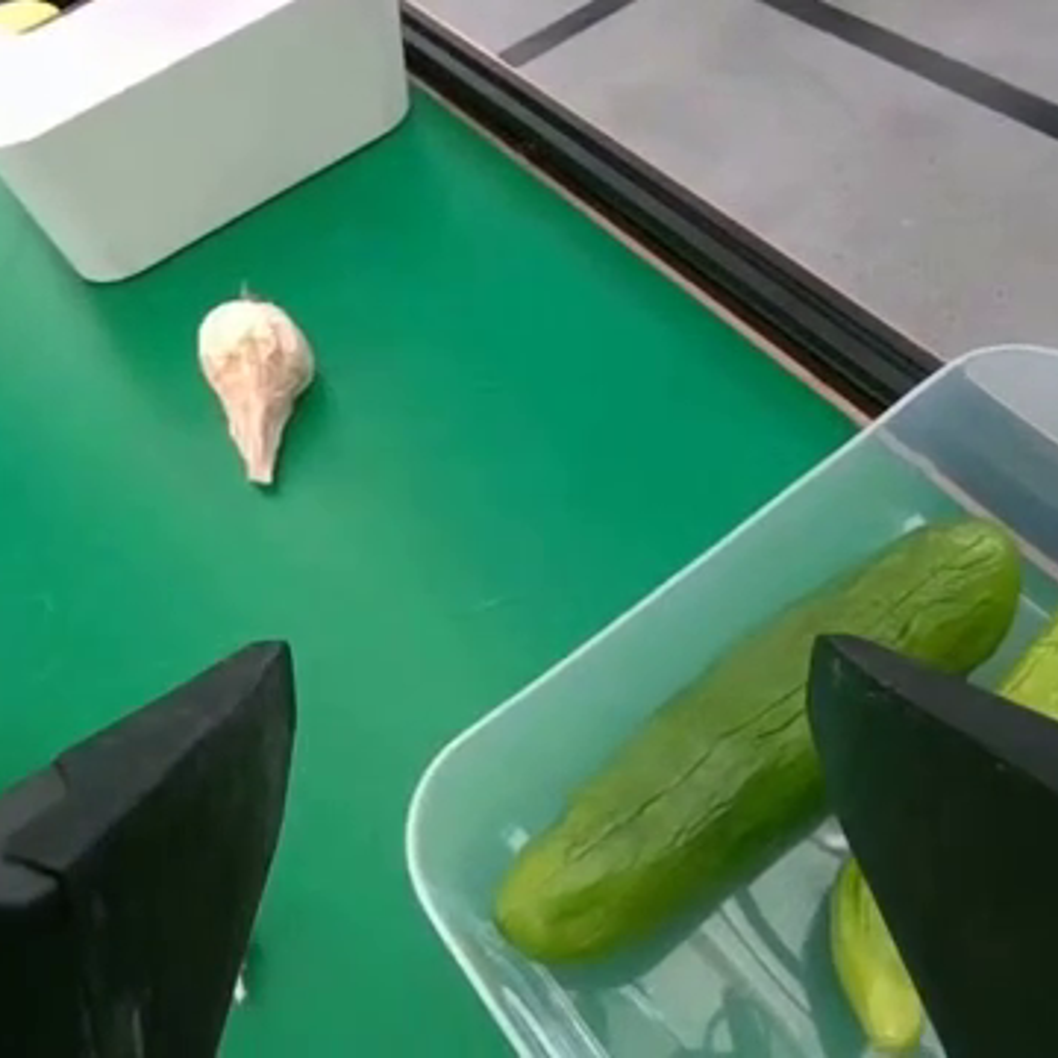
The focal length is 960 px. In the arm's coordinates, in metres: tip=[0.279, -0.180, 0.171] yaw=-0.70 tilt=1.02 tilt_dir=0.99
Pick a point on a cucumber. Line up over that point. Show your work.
Cucumber: pixel (700, 794)
Where the gripper would land: (600, 961)
Gap right in the picture: about 0.026 m
Gap up in the picture: about 0.033 m
Picture right, in the arm's axes = (cos(yaw), sin(yaw)) = (cos(-0.70), sin(-0.70)) = (0.765, -0.644)
Picture up, in the arm's axes = (-sin(yaw), cos(yaw)) = (0.644, 0.765)
Move = gap right * picture right + gap up * picture up = 0.026 * (0.765, -0.644) + 0.033 * (0.644, 0.765) = (0.041, 0.009) m
Target = tip + move = (0.279, -0.180) + (0.041, 0.009) = (0.320, -0.171) m
Length of the move = sqrt(0.041^2 + 0.009^2) = 0.042 m
Already lined up (within 0.02 m)? 0.042 >= 0.02, so no
